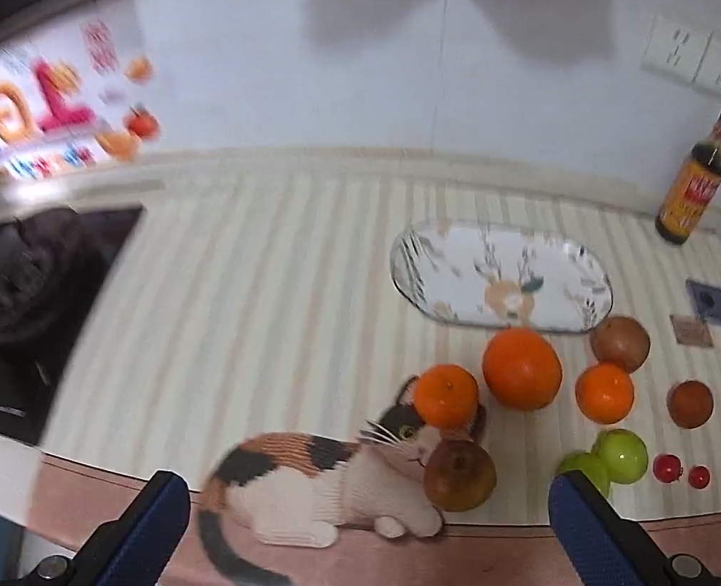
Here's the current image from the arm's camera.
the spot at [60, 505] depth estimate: 35 centimeters
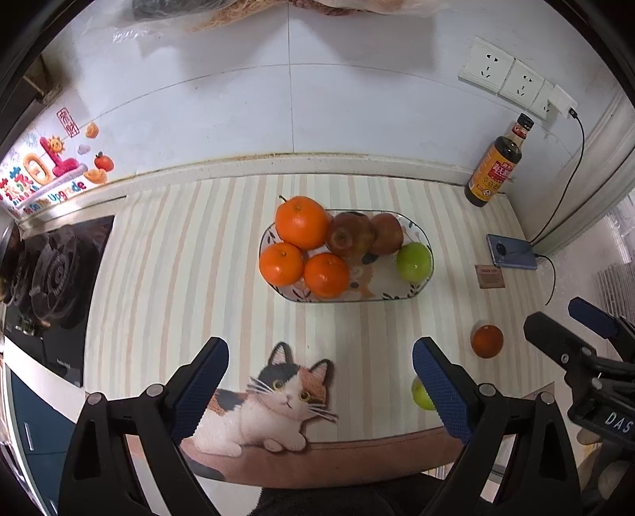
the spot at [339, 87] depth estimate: 30 centimeters
